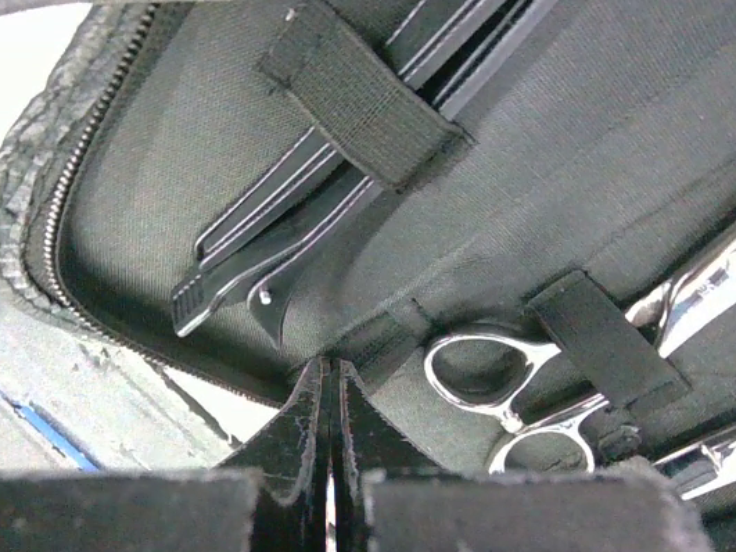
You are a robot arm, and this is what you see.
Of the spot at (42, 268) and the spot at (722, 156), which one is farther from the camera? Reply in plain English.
I'd go with the spot at (42, 268).
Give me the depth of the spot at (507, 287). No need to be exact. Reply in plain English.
5 inches, roughly.
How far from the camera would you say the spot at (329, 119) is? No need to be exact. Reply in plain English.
I'd say 5 inches.
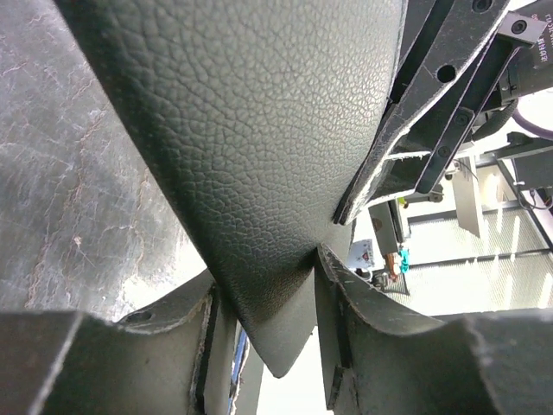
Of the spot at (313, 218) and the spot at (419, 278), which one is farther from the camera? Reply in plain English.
I'd go with the spot at (419, 278).
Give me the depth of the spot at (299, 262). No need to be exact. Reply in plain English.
5 inches, roughly.
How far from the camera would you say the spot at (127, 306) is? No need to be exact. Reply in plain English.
I'd say 8 inches.
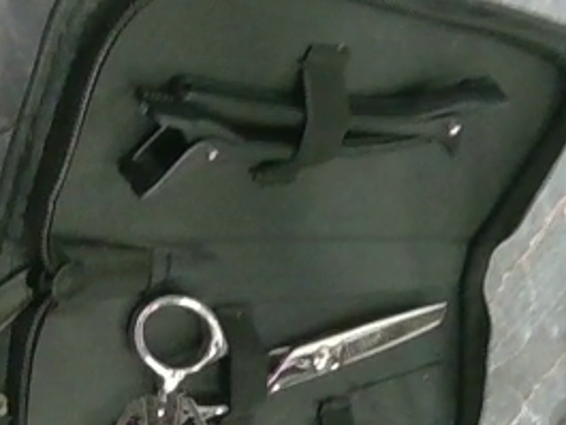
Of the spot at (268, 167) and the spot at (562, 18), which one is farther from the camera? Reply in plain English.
I'd go with the spot at (562, 18).
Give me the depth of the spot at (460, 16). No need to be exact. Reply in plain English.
10 inches, roughly.
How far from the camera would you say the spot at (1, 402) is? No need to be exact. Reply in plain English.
I'd say 9 inches.
